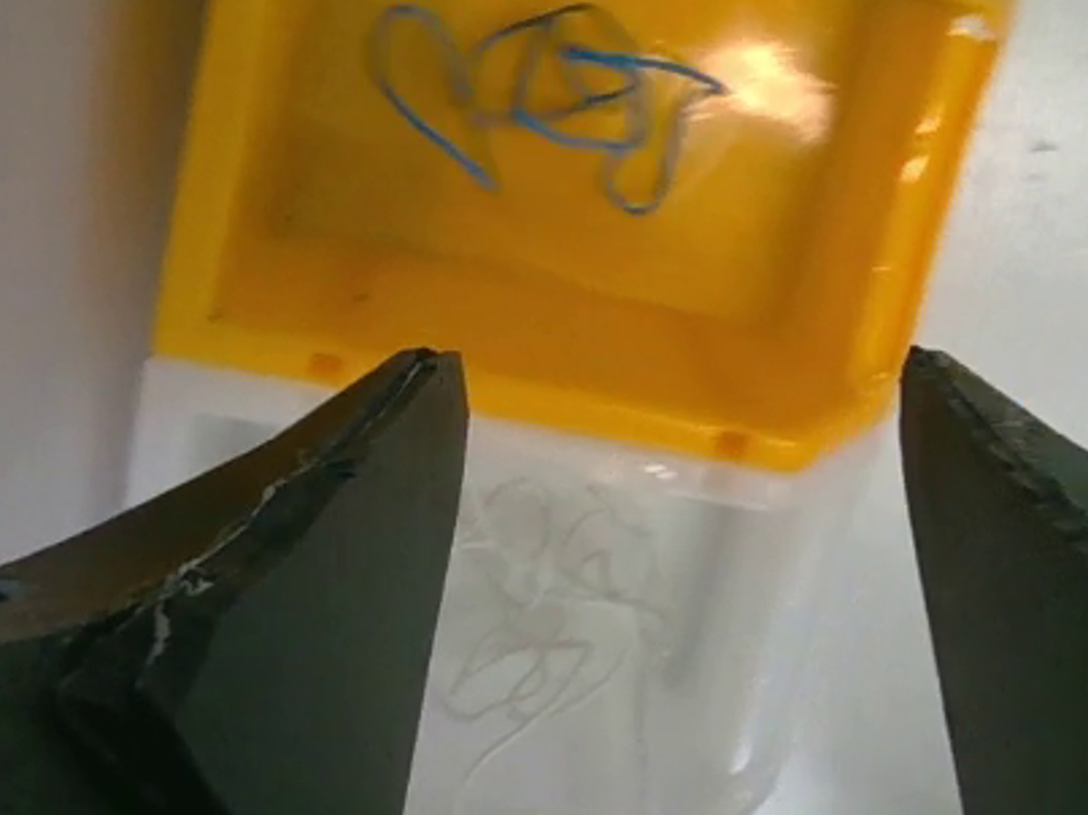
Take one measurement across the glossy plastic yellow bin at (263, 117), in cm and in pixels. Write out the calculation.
True size ≈ 17.5 cm
Opposite edges: (204, 52), (950, 191)
Apparent size = √((950 − 204)² + (191 − 52)²) = 759 px
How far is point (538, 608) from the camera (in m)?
0.351
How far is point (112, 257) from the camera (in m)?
0.312
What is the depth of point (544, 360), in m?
0.269
